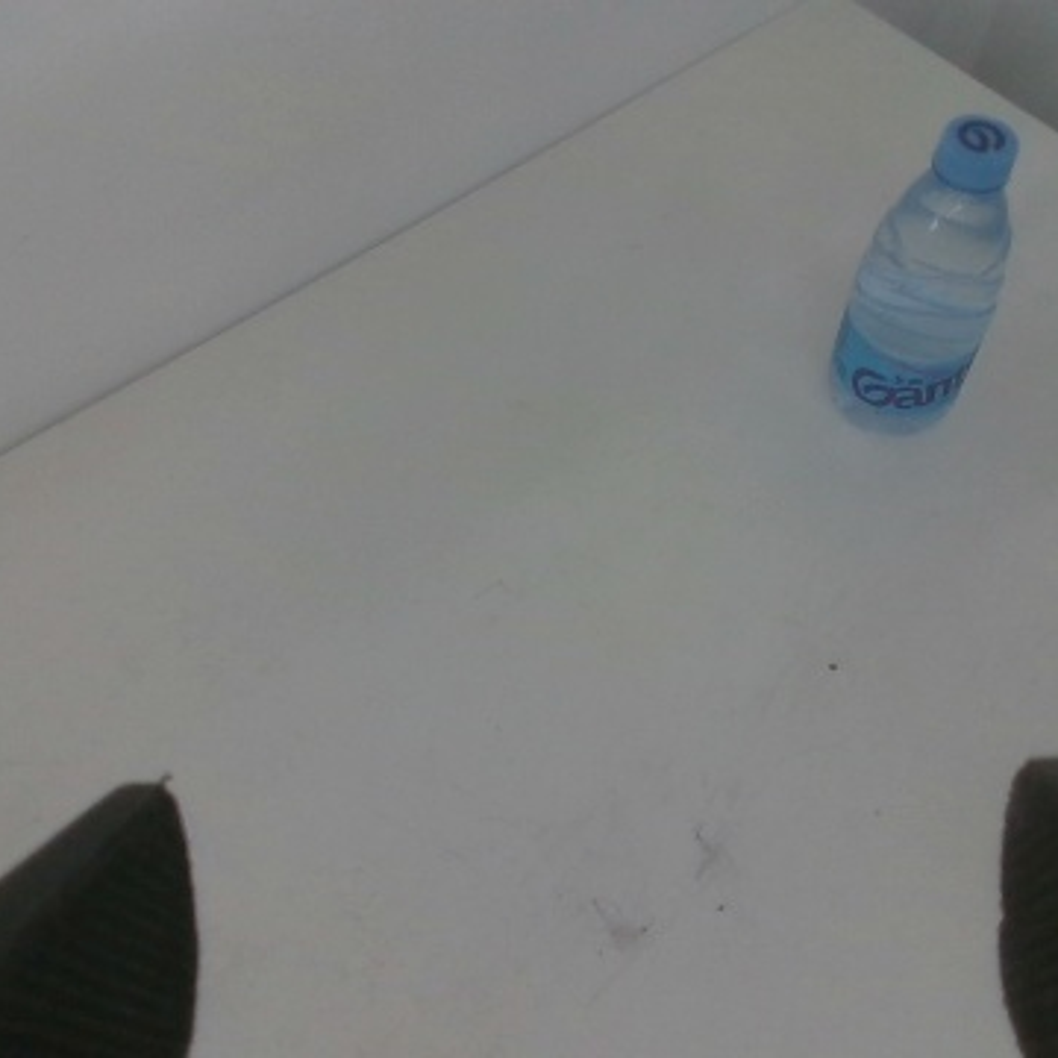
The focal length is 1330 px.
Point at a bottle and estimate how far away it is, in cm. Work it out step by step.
Pixel: (933, 268)
Edges: (867, 252), (998, 296)
Span in the image = √((998 - 867)² + (296 - 252)²) = 138 px
Actual span ≈ 5.9 cm
Depth = focal length · actual span / span in the image = 1330 · 5.9 / 138 = 56.9 cm
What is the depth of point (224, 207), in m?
0.662
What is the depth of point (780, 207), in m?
0.771
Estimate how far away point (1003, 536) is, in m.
0.631
